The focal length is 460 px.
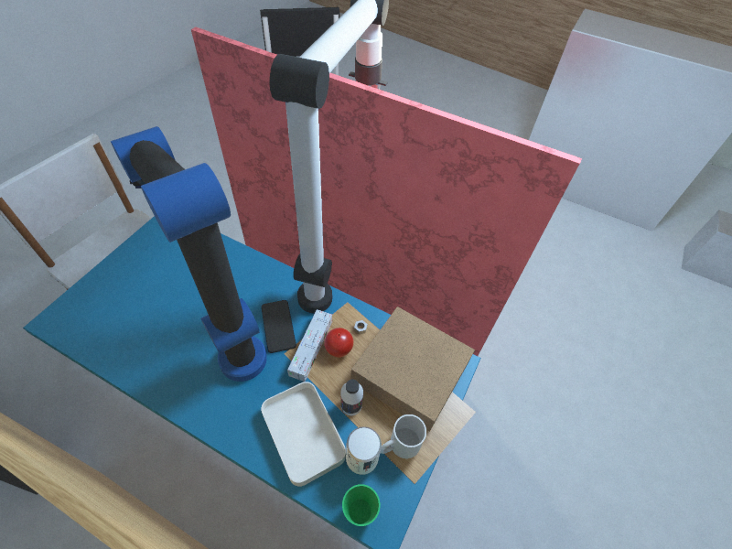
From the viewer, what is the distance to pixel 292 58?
758mm

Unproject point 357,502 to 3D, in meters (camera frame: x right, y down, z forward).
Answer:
(-0.019, 0.496, 0.990)

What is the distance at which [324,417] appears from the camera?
1.099 meters

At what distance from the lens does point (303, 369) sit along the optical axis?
1.133m

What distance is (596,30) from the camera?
220.3cm

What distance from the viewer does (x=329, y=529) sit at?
67.59 inches

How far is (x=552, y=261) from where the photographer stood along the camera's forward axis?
2.560m

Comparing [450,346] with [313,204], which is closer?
[313,204]

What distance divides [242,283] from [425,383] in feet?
1.984

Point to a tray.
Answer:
(303, 433)

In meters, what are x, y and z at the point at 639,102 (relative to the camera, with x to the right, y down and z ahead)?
(1.364, -0.861, 2.277)

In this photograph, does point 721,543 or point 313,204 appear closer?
point 313,204

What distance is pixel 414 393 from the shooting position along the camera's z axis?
1.071m

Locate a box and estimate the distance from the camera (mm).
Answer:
(310, 346), 1172 mm

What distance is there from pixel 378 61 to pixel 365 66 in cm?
3.7

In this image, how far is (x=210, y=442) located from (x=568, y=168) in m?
1.040

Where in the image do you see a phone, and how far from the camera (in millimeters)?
(278, 327), 1236 millimeters

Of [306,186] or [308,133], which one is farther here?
[306,186]

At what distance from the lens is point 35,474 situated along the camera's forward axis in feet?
2.032

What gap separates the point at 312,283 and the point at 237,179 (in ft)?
2.503
